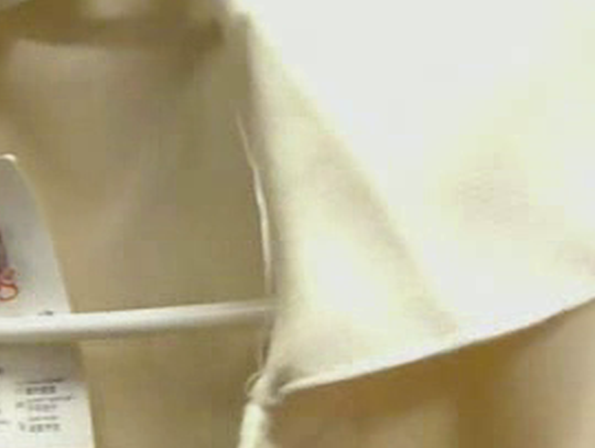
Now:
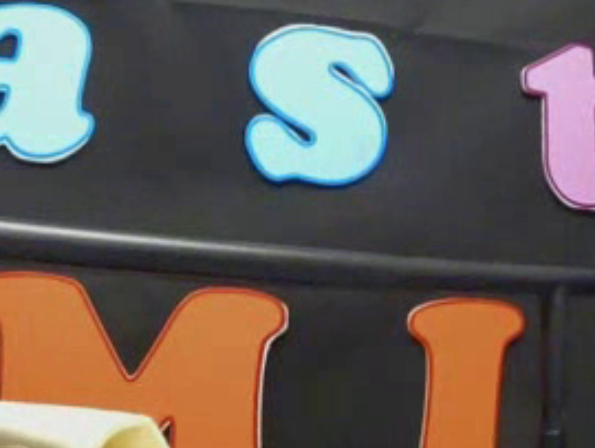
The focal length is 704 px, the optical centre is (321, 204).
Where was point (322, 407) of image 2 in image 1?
hidden
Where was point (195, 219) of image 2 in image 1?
out of view
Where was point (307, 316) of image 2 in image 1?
hidden
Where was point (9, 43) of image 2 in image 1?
out of view
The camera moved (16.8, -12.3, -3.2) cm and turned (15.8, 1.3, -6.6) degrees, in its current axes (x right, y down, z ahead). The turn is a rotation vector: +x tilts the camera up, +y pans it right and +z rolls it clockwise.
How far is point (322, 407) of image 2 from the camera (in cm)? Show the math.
In image 1: hidden, so can't triangulate
Depth ~ 85.4 cm
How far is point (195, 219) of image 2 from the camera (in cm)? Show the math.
In image 1: out of view, so can't triangulate
Depth ~ 87.7 cm
